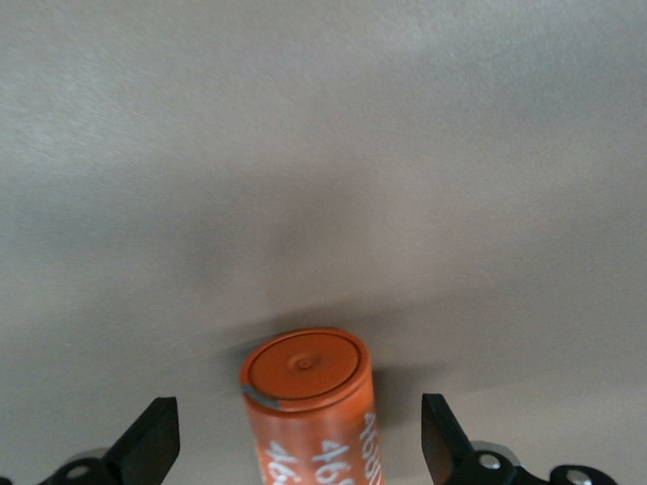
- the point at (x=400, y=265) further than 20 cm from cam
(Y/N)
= N
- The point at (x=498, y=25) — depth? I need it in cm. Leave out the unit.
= 12.6
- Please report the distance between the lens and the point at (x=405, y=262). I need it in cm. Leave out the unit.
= 15.2
